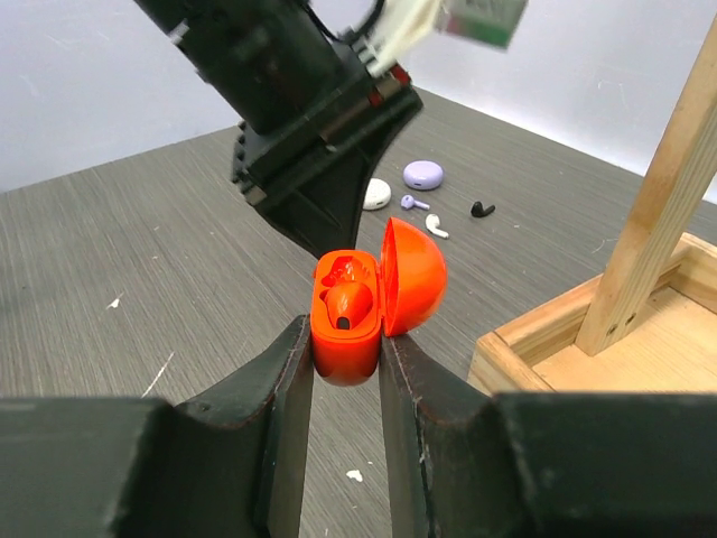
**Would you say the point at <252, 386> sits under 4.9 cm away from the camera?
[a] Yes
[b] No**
[b]

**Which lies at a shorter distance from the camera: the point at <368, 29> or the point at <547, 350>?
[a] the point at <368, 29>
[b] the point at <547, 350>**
[a]

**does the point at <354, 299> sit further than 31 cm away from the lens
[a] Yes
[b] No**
[b]

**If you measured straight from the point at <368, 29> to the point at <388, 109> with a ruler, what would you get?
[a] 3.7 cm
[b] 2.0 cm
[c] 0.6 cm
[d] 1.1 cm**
[a]

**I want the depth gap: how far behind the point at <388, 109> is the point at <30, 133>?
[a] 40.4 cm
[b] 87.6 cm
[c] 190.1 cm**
[a]

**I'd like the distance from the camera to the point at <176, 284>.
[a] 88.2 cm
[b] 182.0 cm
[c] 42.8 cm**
[c]

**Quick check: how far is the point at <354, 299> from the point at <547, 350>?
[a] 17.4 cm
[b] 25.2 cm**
[b]

